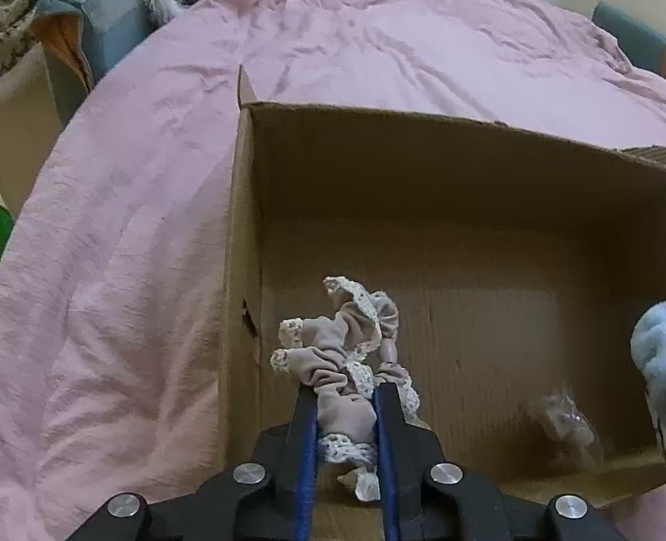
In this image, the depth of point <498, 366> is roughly twenty-five centimetres.
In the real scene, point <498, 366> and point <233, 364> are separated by eighteen centimetres, point to point.
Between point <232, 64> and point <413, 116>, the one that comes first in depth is point <413, 116>.
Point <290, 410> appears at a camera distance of twenty-three centimetres.
